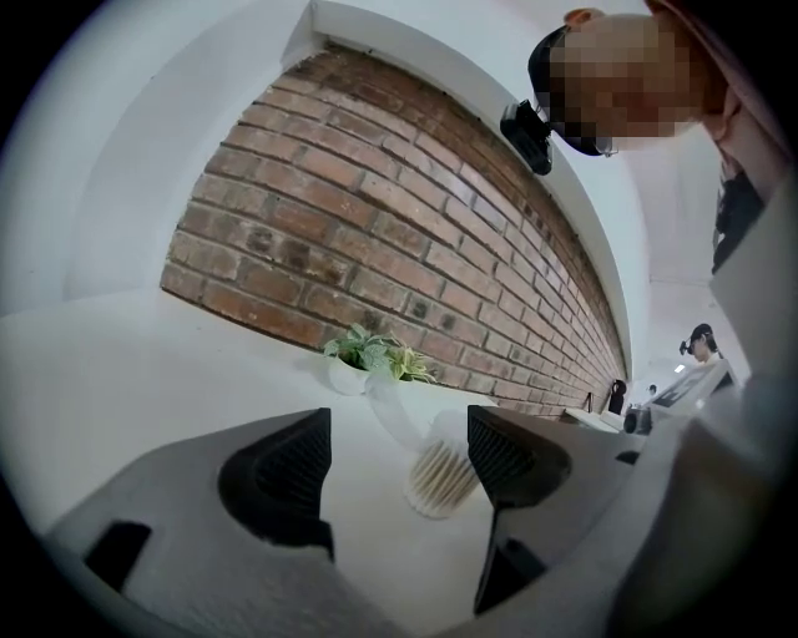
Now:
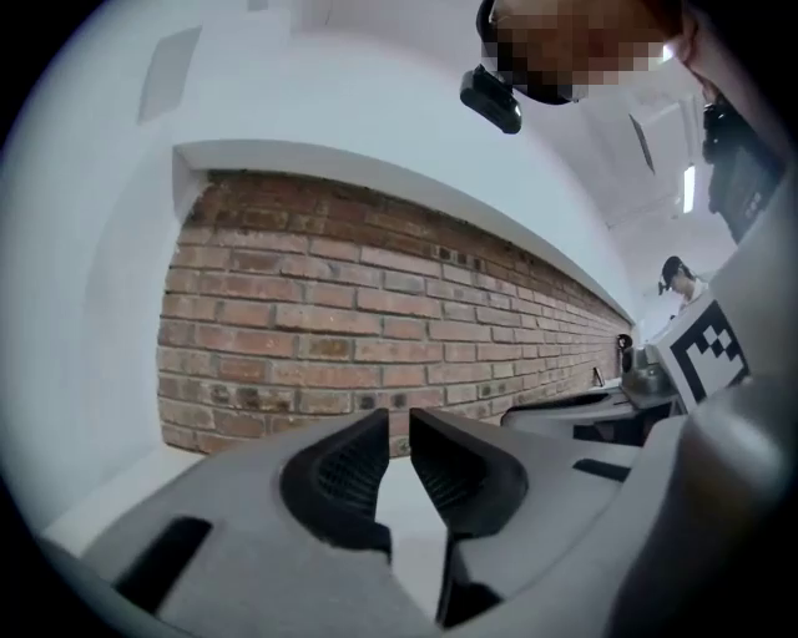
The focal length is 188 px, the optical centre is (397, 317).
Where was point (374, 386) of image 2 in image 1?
[432, 297]
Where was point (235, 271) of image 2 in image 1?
[332, 125]
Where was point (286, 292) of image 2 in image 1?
[381, 165]
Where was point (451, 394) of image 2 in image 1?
[491, 340]
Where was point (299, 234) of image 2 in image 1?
[410, 124]
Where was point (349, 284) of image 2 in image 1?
[443, 188]
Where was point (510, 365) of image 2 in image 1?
[540, 343]
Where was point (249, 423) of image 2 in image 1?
[283, 283]
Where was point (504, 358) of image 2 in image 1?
[539, 332]
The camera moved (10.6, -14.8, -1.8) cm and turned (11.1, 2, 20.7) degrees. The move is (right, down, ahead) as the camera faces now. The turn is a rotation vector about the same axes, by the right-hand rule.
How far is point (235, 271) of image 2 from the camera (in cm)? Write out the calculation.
Same point in image 1: (332, 125)
Lens distortion: too large to triangulate
Depth by eye ~ 33.5 cm
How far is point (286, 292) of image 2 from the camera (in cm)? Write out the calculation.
Same point in image 1: (381, 165)
Lens distortion: too large to triangulate
Depth by eye ~ 37.4 cm
